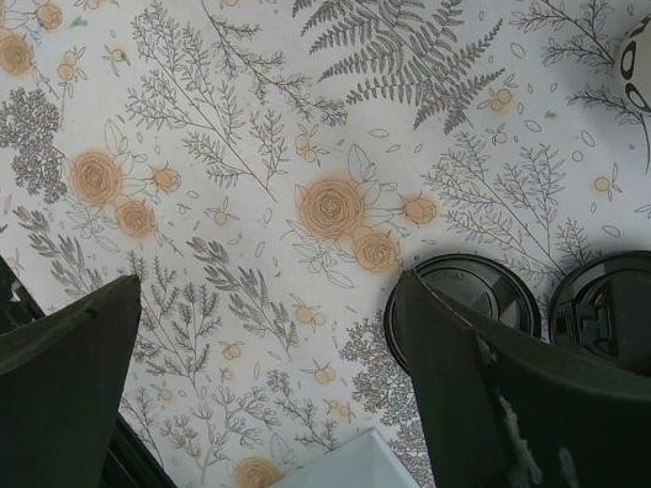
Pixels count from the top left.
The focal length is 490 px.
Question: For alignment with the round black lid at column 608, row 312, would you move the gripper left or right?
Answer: Right

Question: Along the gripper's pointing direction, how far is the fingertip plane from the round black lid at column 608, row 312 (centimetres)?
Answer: 6.7 centimetres

